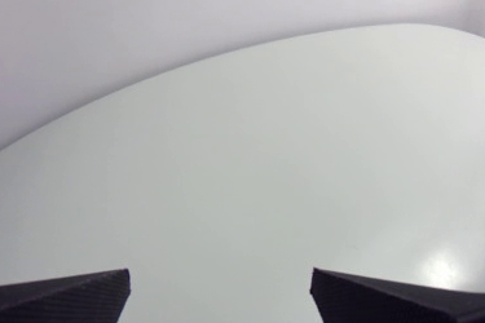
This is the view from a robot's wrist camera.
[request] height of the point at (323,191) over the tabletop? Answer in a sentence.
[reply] The point at (323,191) is 0.0 cm above the tabletop.
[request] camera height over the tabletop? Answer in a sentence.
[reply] The camera is 23.0 cm above the tabletop.
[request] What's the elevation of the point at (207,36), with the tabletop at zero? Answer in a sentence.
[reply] Relative to the tabletop, the height of the point at (207,36) is 3.9 cm.
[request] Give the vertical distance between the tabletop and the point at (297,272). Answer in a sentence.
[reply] Measured up from the tabletop, the point at (297,272) is at 0.0 cm.
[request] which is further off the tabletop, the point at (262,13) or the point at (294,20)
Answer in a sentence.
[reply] Of the point at (262,13) and the point at (294,20), the point at (262,13) is higher.
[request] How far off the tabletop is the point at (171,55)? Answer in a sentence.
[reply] Relative to the tabletop, the height of the point at (171,55) is 2.3 cm.
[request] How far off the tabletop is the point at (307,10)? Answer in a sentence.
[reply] The point at (307,10) is 4.7 cm above the tabletop.
